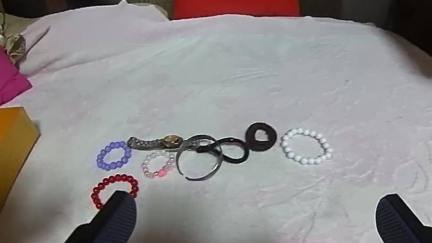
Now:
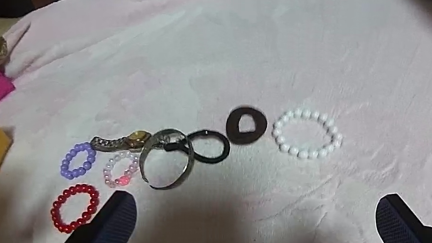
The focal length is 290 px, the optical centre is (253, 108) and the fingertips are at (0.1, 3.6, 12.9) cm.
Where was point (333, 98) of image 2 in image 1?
[326, 121]
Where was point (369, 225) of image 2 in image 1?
[352, 211]
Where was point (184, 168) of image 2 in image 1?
[215, 165]
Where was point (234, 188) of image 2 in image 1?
[253, 181]
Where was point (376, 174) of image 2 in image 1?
[357, 177]
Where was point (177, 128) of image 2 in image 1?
[209, 134]
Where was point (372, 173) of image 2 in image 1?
[354, 176]
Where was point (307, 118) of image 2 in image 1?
[306, 135]
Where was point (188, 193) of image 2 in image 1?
[217, 184]
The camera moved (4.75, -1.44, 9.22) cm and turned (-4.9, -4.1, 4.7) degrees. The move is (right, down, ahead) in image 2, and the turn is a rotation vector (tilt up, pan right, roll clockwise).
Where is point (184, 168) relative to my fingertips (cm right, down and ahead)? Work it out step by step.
In image 1: (215, 165)
Lens distortion: small
With the camera's turn undone = (215, 165) rotated by (4.9, 4.1, -4.7) degrees = (240, 141)
Shift in x = 240 - 184 = 56 px
Pixels from centre = 240 - 253 = -13 px
Depth = (focal length * move right - pixels from centre * move ahead) / shift = (290 * 4.75 - (-13) * 9.22) / 56 = (1377.5 - (-119.86)) / 56 = 1497.36 / 56 = 26.7 cm
Right of the camera ≈ -6.6 cm
Down from the camera ≈ 5.7 cm
Offset = (right, down, depth) - fingertips = (-6.6, 5.7, 26.7) - (0.1, 3.6, 12.9) = (-6.7, 2.1, 13.8) cm
Would the fingertips close on that exact spot? no
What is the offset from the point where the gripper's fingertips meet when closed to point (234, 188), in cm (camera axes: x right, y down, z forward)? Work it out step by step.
In image 1: (253, 181)
Lens distortion: small
With the camera's turn undone = (253, 181) rotated by (4.9, 4.1, -4.7) degrees = (278, 154)
Shift in x = 278 - 234 = 44 px
Pixels from centre = 278 - 253 = 25 px
Depth = (focal length * move right - pixels from centre * move ahead) / shift = (290 * 4.75 - 25 * 9.22) / 44 = (1377.5 - 230.5) / 44 = 1147 / 44 = 26.1 cm
Right of the camera = (x - centre x) * depth / focal length = (234 - 253) * 26.1 / 290 = -1.7 cm
Down from the camera = (y - centre y) * depth / focal length = (188 - 108) * 26.1 / 290 = 7.2 cm
Offset = (right, down, depth) - fingertips = (-1.7, 7.2, 26.1) - (0.1, 3.6, 12.9) = (-1.8, 3.6, 13.2) cm
Would the fingertips close on that exact spot? no
